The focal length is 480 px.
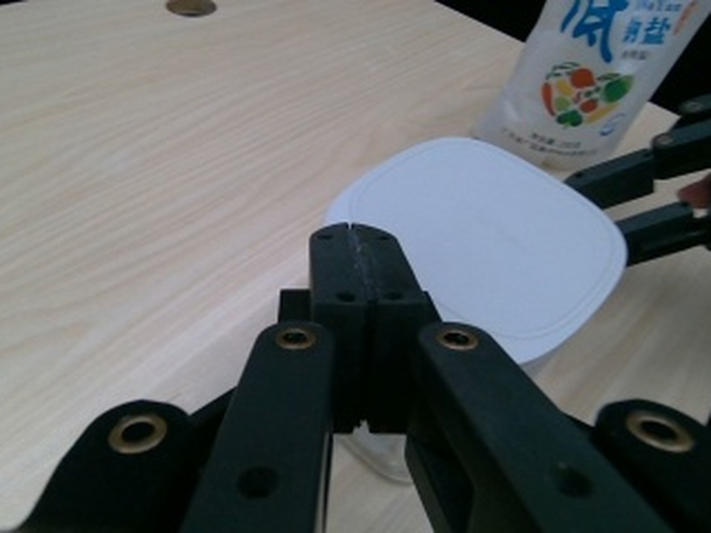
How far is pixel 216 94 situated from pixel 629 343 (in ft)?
1.073

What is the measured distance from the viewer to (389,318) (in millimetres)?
82

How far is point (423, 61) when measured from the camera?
1.489ft

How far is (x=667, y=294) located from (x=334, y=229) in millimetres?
279

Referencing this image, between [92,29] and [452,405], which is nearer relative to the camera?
[452,405]

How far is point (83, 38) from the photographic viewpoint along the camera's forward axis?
391 mm

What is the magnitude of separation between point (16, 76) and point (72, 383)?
0.897 feet

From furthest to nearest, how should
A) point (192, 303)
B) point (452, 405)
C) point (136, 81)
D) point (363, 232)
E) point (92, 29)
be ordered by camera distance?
point (92, 29)
point (136, 81)
point (192, 303)
point (363, 232)
point (452, 405)

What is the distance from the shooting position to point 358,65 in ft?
1.416

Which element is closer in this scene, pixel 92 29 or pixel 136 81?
pixel 136 81

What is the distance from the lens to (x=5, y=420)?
0.617 ft

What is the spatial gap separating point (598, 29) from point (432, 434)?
293 millimetres

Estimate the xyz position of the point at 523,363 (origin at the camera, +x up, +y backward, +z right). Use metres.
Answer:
(-0.019, -0.097, 0.033)

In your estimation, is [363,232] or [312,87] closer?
[363,232]

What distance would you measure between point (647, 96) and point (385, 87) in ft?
0.625

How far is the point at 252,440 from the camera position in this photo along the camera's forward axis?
0.177 ft

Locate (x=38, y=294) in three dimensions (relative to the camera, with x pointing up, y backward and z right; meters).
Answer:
(-0.014, -0.228, -0.159)

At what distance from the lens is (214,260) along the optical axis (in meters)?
0.262

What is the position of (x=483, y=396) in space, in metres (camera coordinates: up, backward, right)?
(-0.016, -0.062, 0.016)

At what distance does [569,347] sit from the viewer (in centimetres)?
26.8

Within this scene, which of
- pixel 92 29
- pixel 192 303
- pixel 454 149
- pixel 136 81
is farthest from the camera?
pixel 92 29

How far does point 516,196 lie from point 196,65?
1.147ft

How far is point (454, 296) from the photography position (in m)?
0.104
